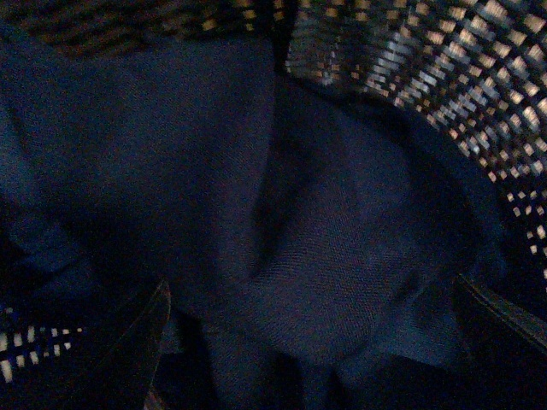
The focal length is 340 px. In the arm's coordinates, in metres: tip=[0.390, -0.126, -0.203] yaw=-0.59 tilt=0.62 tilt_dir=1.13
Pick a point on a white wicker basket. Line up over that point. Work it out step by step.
White wicker basket: pixel (444, 77)
Spot straight below the gripper: (300, 282)
Offset right in the image: about 0.086 m
Offset up in the image: about 0.116 m
Image right, in the arm's axes = (cos(yaw), sin(yaw)) = (cos(-0.59), sin(-0.59)) = (0.831, -0.556)
Image up, in the arm's axes = (-sin(yaw), cos(yaw)) = (0.556, 0.831)
Move = offset right * image right + offset up * image up = 0.086 * (0.831, -0.556) + 0.116 * (0.556, 0.831) = (0.136, 0.049) m
New position = tip + move = (0.390, -0.126) + (0.136, 0.049) = (0.526, -0.077) m
Distance to move = sqrt(0.136^2 + 0.049^2) = 0.145 m
Lined up before the move (within 0.02 m)? 0.145 >= 0.02, so no
